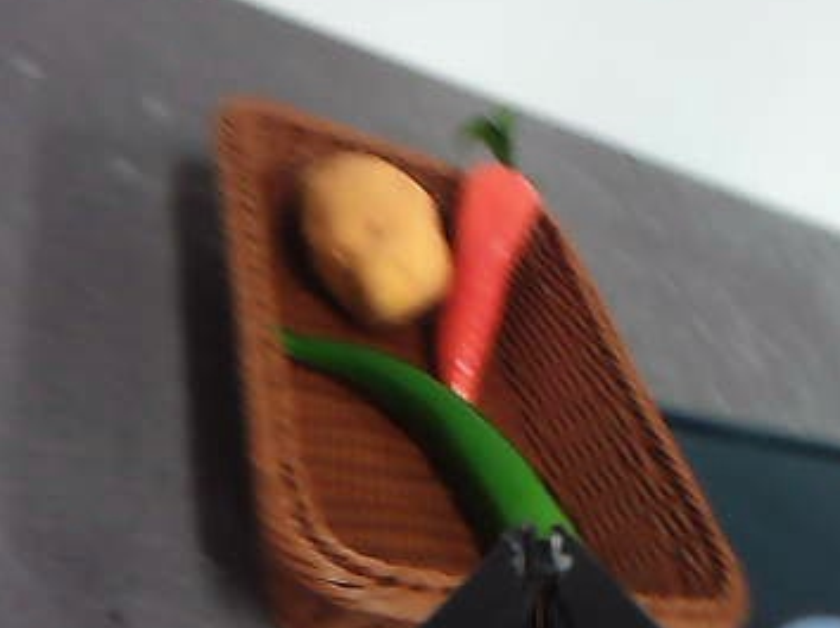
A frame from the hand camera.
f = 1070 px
My fingers vs the long dark green pepper at pixel (433, 425): how far apart, left to right? Roughly is fine.
Answer:
4 cm to the left
Operator check: the yellow-brown potato at pixel (373, 238) left or right of TCP?
Answer:
Left
Please report the left/right offset of the red-orange carrot at pixel (485, 266) from the gripper. Roughly is fine.
Answer:
3 cm to the left
How far is it, along the gripper's heading, from the fingertips to the long dark green pepper at pixel (433, 425)? Roughly is fine.
Answer:
29 cm
